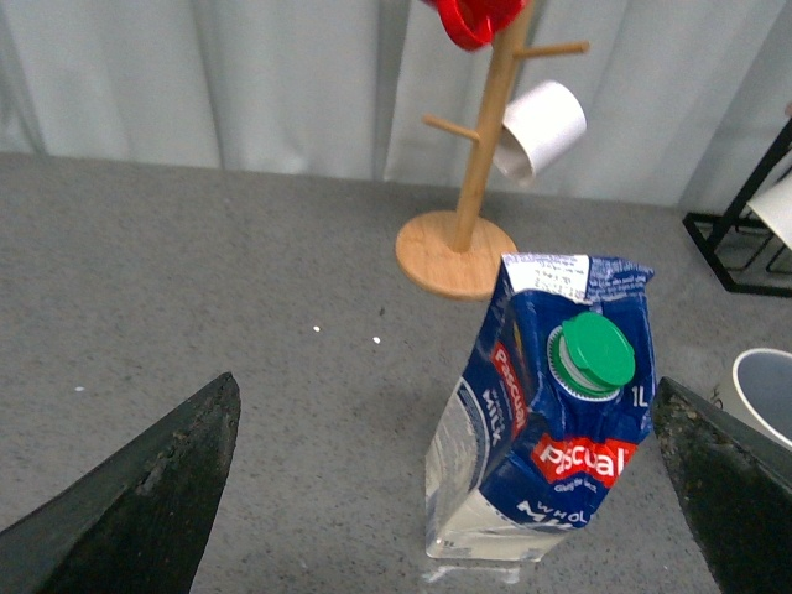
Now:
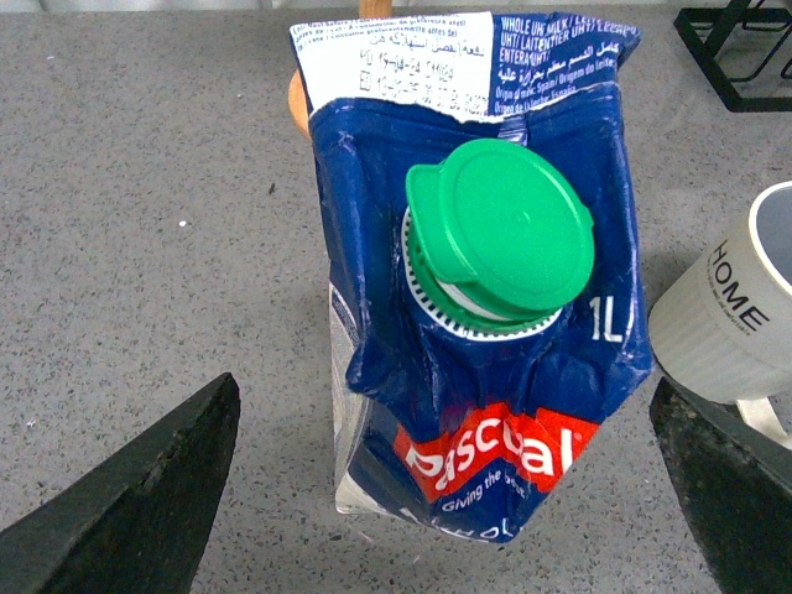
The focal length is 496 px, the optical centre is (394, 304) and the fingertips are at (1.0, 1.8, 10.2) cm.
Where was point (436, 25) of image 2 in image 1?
[565, 260]
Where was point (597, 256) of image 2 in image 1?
[636, 367]
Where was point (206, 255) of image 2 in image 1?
[333, 354]
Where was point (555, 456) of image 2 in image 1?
[614, 463]
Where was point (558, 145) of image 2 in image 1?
[617, 317]
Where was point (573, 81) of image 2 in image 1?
[625, 290]
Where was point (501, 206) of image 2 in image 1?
[597, 340]
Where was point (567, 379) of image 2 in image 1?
[621, 423]
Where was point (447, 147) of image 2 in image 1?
[568, 312]
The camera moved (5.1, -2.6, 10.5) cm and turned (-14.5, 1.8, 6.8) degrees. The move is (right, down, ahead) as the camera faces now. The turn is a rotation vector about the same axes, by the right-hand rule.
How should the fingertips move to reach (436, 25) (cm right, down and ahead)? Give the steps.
In image 1: (565, 260)
Lens distortion: small
With the camera's turn undone = (565, 260) rotated by (14.5, -1.8, -6.8) degrees = (543, 108)
Shift in x = 543 − 436 = 107 px
Pixels from centre = 543 − 394 = 149 px
Depth = (focal length × move right − pixels from centre × move ahead) ÷ shift = (496 × 5.1 − 149 × 10.5) ÷ 107 = (2529.6 − 1564.5) ÷ 107 = 965.1 ÷ 107 = 9.0 cm
Right of the camera = (x − centre x) × depth ÷ focal length = (436 − 394) × 9.0 ÷ 496 = 0.8 cm
Down from the camera = (y − centre y) × depth ÷ focal length = (25 − 304) × 9.0 ÷ 496 = -5.1 cm
Offset = (right, down, depth) − fingertips = (0.8, -5.1, 9.0) − (1.0, 1.8, 10.2) = (-0.2, -6.9, -1.2) cm
Between the fingers? no
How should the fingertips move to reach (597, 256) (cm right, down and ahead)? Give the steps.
In image 1: (636, 367)
Lens distortion: small
With the camera's turn undone = (636, 367) rotated by (14.5, -1.8, -6.8) degrees = (617, 213)
Shift in y = 213 − 256 = -43 px
Pixels from centre = 213 − 304 = -91 px
Depth = (focal length × move down − pixels from centre × move ahead) ÷ shift = (496 × (-2.6) − (-91) × 10.5) ÷ (-43) = (-1289.6 − (-955.5)) ÷ (-43) = -334.1 ÷ (-43) = 7.8 cm
Right of the camera = (x − centre x) × depth ÷ focal length = (597 − 394) × 7.8 ÷ 496 = 3.2 cm
Down from the camera = (y − centre y) × depth ÷ focal length = (256 − 304) × 7.8 ÷ 496 = -0.8 cm
Offset = (right, down, depth) − fingertips = (3.2, -0.8, 7.8) − (1.0, 1.8, 10.2) = (2.2, -2.6, -2.4) cm
Between the fingers? no
